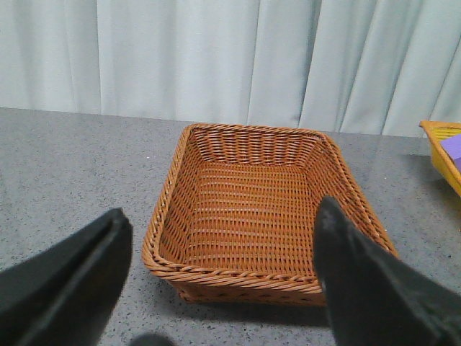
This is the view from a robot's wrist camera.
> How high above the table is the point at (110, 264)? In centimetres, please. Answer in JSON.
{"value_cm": 22.5}
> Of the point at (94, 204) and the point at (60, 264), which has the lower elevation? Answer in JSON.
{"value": "point at (94, 204)"}
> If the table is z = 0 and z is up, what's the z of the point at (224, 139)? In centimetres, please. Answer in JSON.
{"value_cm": 4.7}
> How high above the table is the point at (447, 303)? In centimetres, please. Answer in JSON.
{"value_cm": 24.3}
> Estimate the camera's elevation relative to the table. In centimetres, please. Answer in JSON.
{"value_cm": 29.5}
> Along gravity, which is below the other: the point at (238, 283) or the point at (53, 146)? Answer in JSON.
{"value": "point at (53, 146)"}
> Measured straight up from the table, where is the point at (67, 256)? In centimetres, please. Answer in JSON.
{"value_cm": 23.6}
